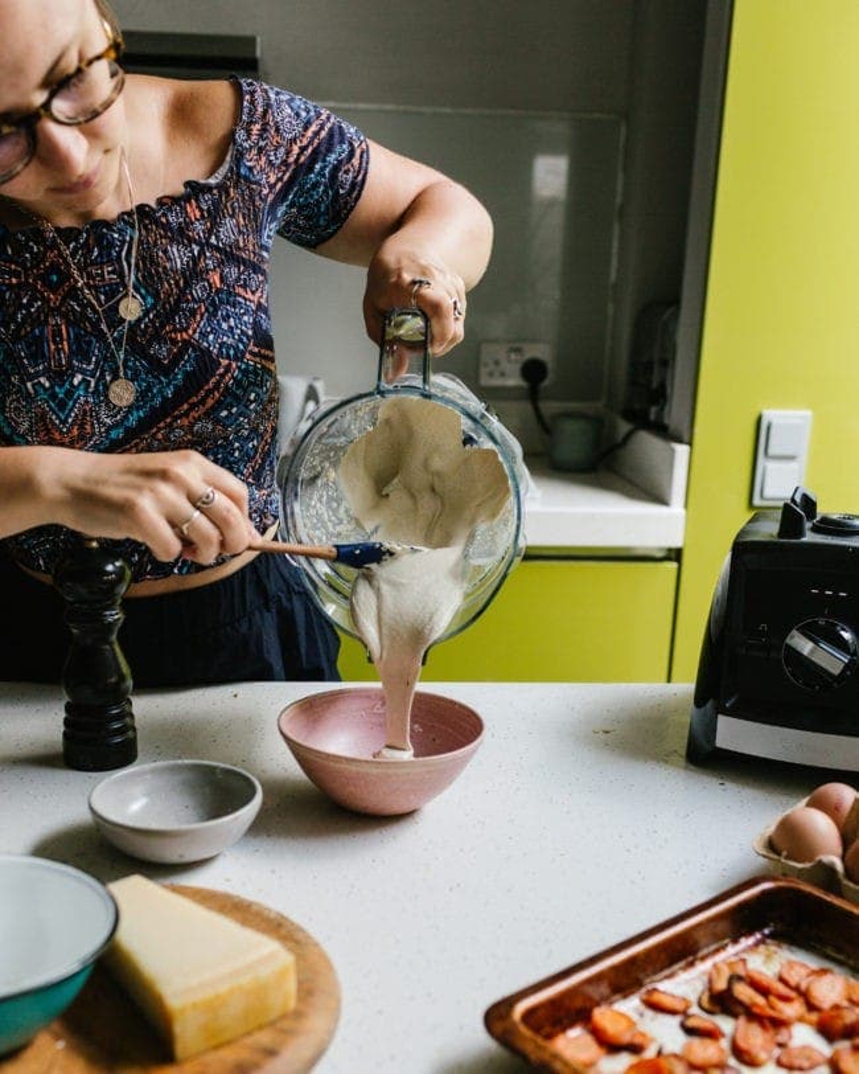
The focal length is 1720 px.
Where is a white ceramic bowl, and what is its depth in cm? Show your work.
Pixel: (176, 808)
Edge pixels: (93, 815), (261, 803)
Apparent size = sqrt((261 - 93)^2 + (815 - 803)^2) = 168 px
Real size ≈ 11.2 cm
Distance from the camera = focal length * real size / apparent size = 1720 * 11.2 / 168 = 114.7 cm
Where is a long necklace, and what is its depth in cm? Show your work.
Pixel: (127, 303)
Edge pixels: (122, 150), (124, 404)
Apparent size = sqrt((124 - 122)^2 + (404 - 150)^2) = 254 px
Real size ≈ 19.5 cm
Distance from the camera = focal length * real size / apparent size = 1720 * 19.5 / 254 = 132.0 cm
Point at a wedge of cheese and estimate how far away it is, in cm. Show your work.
Pixel: (196, 968)
Edge pixels: (109, 886), (276, 1017)
Apparent size = sqrt((276 - 109)^2 + (1017 - 886)^2) = 212 px
Real size ≈ 11.7 cm
Distance from the camera = focal length * real size / apparent size = 1720 * 11.7 / 212 = 94.9 cm
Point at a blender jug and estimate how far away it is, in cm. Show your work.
Pixel: (331, 499)
Edge pixels: (357, 634), (402, 308)
Apparent size = sqrt((402 - 357)^2 + (634 - 308)^2) = 329 px
Real size ≈ 23.6 cm
Distance from the camera = focal length * real size / apparent size = 1720 * 23.6 / 329 = 123.4 cm
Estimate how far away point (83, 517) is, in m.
1.15
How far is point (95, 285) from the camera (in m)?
1.30
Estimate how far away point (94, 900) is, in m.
0.98
